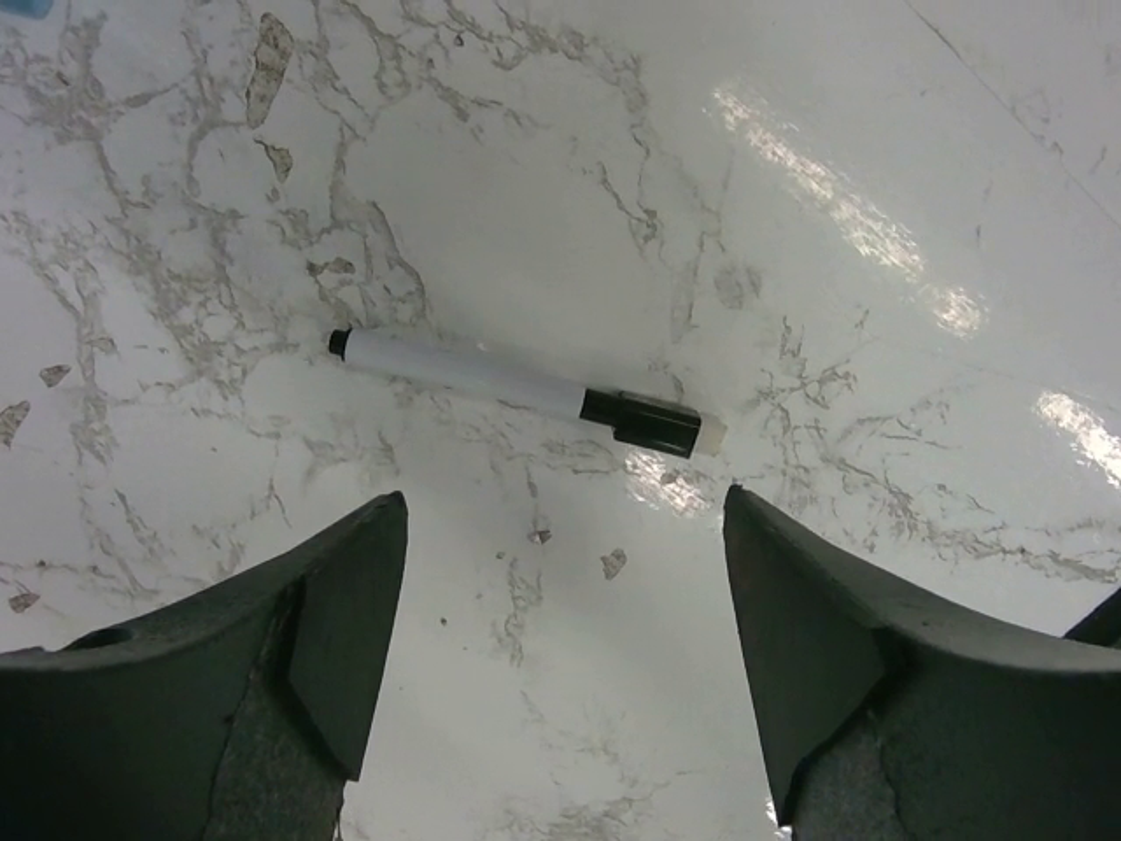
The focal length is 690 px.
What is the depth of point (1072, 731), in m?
0.05
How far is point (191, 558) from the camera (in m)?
0.21
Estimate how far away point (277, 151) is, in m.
0.18
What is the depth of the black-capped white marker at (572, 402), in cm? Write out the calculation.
True size ~ 11.6 cm
Endpoints: (332, 337), (721, 443)
Size in pixels = sqrt((721 - 332)**2 + (443 - 337)**2) = 403 px
Distance = focal length * true size / size in pixels = 690 * 11.6 / 403 = 19.9 cm
